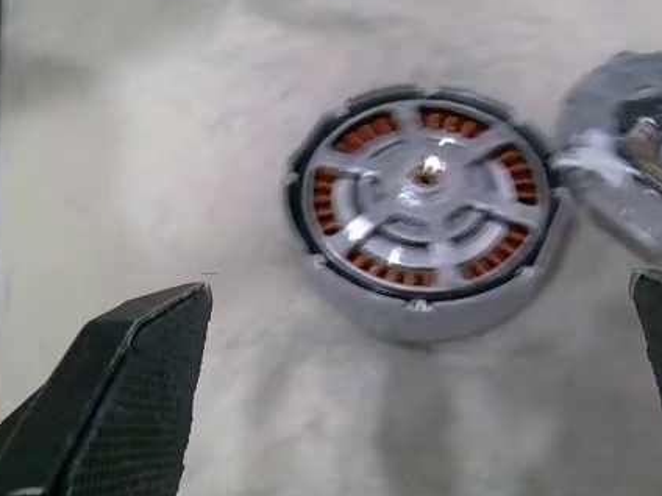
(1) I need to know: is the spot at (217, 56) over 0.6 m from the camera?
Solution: no
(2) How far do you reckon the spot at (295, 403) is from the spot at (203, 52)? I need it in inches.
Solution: 7.1 in
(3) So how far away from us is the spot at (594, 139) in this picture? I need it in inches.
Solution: 9.1 in
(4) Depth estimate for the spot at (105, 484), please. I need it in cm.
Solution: 6.6 cm
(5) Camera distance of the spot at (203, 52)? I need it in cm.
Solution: 29.3 cm
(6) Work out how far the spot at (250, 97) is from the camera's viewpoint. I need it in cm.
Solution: 27.2 cm
